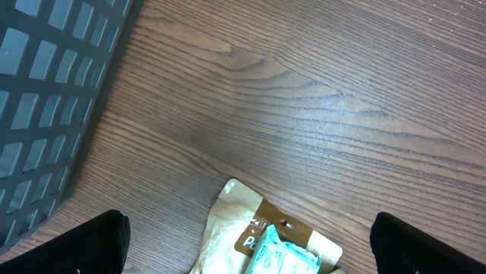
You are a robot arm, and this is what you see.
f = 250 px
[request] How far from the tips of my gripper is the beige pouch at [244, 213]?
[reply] roughly 17.9cm
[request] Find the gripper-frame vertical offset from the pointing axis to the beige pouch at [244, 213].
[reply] down: 11.9cm
